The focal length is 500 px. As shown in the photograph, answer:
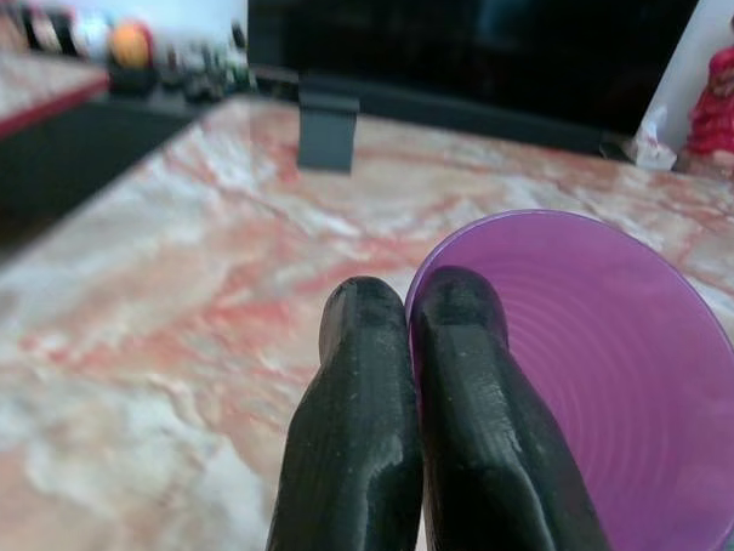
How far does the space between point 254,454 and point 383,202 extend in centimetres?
33.3

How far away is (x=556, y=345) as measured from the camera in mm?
132

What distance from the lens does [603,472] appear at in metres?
0.117

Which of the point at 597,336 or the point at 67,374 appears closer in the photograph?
the point at 597,336

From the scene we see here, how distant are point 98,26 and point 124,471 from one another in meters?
1.457

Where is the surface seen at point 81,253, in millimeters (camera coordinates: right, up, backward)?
(-223, 17, -385)

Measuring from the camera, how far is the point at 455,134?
77.1 cm

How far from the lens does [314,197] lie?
518mm

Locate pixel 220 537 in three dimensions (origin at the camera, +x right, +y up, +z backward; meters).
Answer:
(-0.066, -0.117, -0.219)

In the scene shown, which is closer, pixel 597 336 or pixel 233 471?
pixel 597 336

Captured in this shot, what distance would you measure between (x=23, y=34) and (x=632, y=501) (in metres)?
1.701

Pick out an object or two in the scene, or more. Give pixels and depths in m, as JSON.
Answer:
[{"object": "purple cup", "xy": [609, 399], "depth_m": 0.122}]

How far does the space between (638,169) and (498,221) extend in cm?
76.4

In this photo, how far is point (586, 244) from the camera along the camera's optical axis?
115 mm

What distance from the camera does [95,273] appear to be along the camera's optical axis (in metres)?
0.366

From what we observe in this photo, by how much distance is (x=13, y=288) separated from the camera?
34.2 centimetres

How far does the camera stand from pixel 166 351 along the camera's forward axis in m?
0.310

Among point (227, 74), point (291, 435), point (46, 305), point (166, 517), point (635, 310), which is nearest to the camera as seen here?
point (291, 435)
